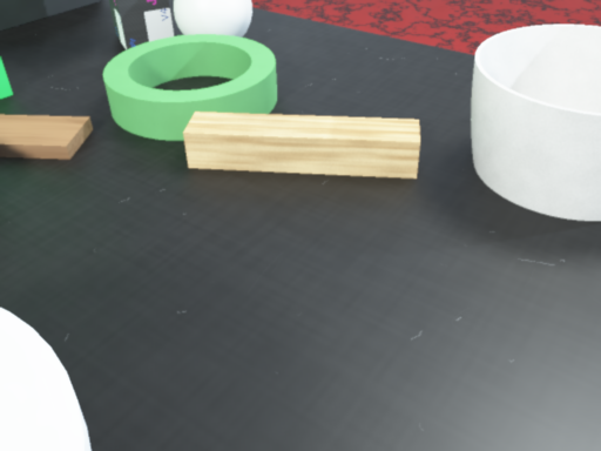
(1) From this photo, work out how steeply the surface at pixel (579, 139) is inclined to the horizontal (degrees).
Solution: about 87°
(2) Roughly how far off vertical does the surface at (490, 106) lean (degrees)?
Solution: about 3°
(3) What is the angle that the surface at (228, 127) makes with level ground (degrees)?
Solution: about 0°
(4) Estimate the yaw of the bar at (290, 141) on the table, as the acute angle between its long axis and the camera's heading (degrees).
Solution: about 82°
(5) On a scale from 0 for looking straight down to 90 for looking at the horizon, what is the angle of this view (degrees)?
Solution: about 53°
